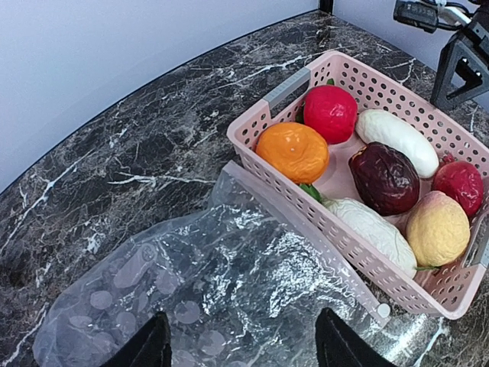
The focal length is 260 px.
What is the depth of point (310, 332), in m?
0.23
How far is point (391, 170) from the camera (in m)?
0.24
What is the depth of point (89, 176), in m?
0.37
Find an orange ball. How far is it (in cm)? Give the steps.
Pixel: (293, 147)
Endpoints: (267, 128), (324, 171)
Size in the image = sqrt((324 - 267)**2 + (171 - 128)**2) = 71 px
True size ~ 8.1 cm
Depth = focal length * true size / size in the image = 260 * 8.1 / 71 = 29.7 cm
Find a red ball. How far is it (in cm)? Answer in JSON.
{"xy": [330, 107], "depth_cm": 28.9}
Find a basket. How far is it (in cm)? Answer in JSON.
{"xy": [444, 292], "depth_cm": 18.5}
